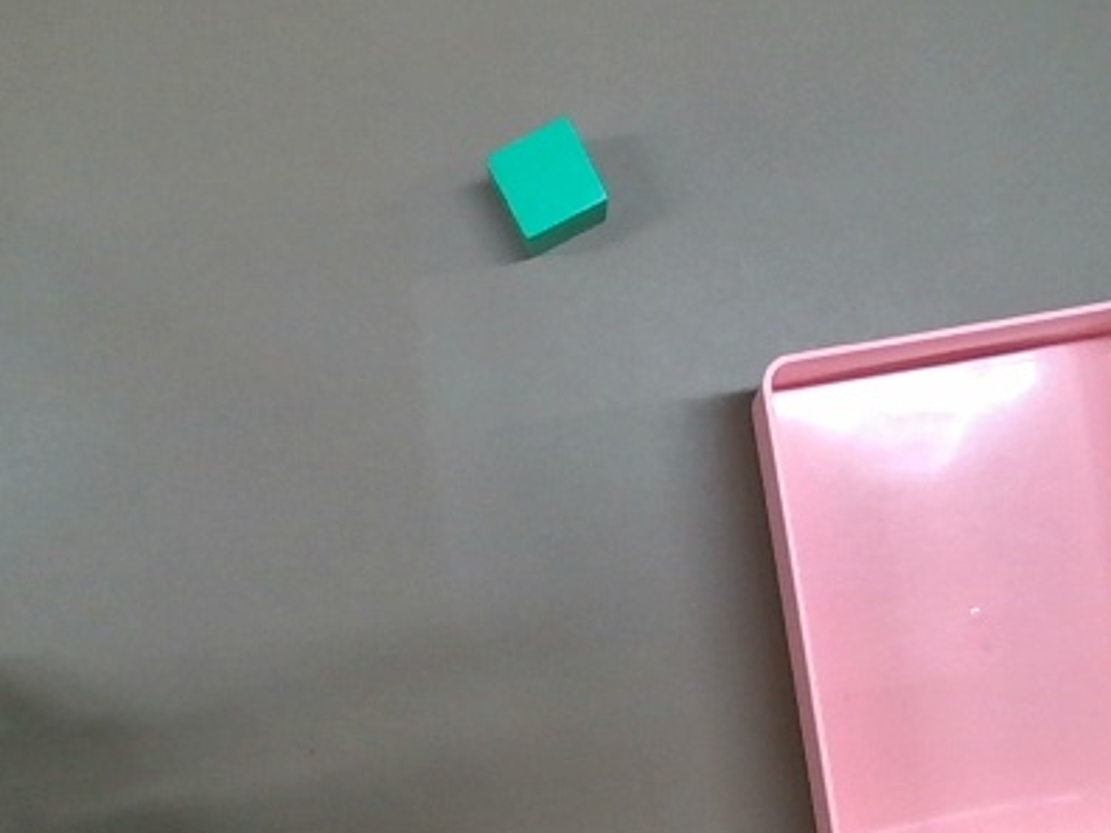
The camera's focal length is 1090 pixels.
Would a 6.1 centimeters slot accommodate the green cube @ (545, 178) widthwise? Yes.
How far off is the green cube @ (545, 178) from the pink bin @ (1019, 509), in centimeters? 32.7 centimeters.
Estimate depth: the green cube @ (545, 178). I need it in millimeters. 569 millimeters.
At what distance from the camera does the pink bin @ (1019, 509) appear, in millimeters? 628 millimeters.
